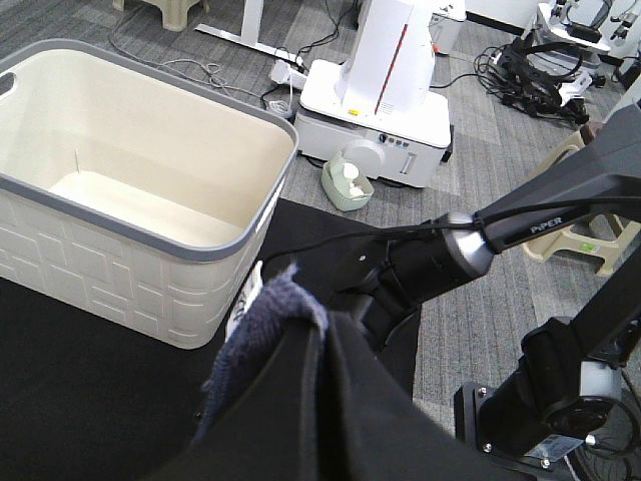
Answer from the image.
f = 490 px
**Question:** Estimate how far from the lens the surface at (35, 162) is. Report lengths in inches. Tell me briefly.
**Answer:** About 25.8 inches from the camera.

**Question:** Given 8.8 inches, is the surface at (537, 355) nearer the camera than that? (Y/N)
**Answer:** N

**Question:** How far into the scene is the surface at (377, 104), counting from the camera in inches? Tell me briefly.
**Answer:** 68.2 inches.

